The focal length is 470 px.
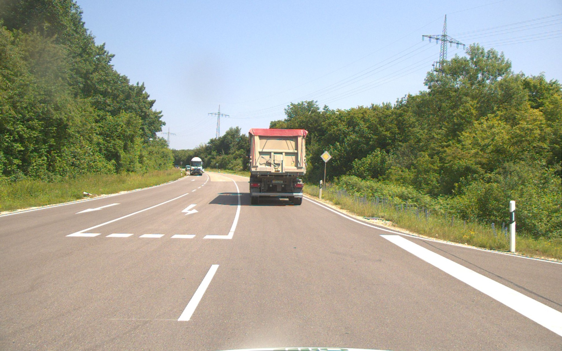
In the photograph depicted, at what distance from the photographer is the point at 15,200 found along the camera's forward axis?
2136 centimetres

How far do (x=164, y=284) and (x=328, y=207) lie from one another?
49.5 feet

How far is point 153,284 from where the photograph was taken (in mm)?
6534

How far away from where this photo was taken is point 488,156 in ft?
90.3

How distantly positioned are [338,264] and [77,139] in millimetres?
36147

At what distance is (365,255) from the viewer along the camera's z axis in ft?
30.1

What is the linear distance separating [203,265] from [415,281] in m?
3.40

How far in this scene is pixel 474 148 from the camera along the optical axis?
88.8ft

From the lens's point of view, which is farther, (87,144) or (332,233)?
(87,144)

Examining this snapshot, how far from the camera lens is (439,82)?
122 feet

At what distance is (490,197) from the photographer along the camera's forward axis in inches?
672

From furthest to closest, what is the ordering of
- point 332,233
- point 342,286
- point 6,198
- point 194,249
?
point 6,198 → point 332,233 → point 194,249 → point 342,286

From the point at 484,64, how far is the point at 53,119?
28.7 meters

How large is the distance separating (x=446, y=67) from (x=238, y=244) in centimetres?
3052

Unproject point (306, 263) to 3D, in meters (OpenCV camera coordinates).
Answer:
(0.37, 1.52, 8.24)

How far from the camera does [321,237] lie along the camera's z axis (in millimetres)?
11858

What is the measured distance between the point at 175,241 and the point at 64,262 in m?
2.89

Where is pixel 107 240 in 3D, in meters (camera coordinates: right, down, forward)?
(-3.95, 1.44, 10.51)

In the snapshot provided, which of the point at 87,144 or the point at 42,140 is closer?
the point at 42,140

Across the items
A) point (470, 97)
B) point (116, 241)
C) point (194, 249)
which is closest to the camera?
point (194, 249)

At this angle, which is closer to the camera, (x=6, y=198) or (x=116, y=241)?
(x=116, y=241)

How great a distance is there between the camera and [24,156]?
2725 centimetres

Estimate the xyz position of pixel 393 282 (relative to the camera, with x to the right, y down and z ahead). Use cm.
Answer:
(160, 155, 700)
